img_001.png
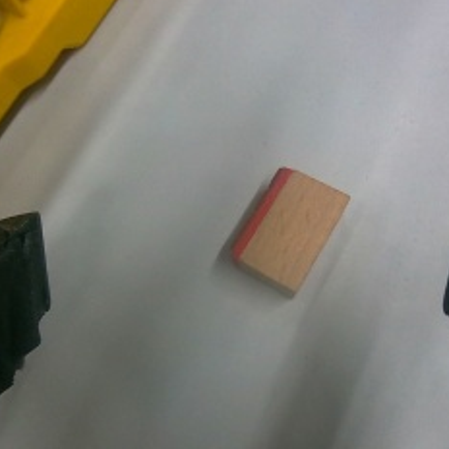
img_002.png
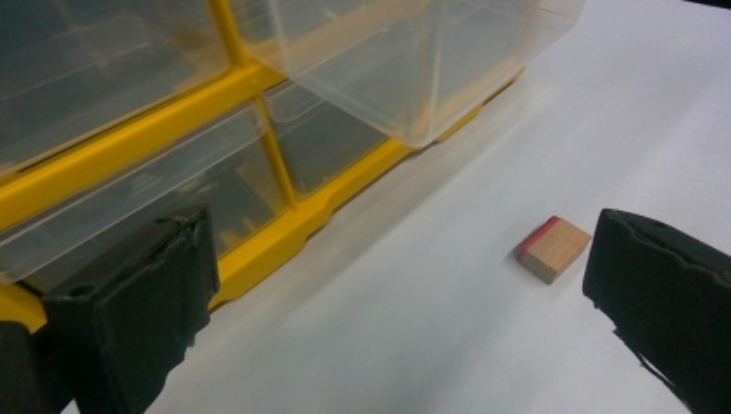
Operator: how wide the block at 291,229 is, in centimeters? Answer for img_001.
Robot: Looks like 2.4 cm.
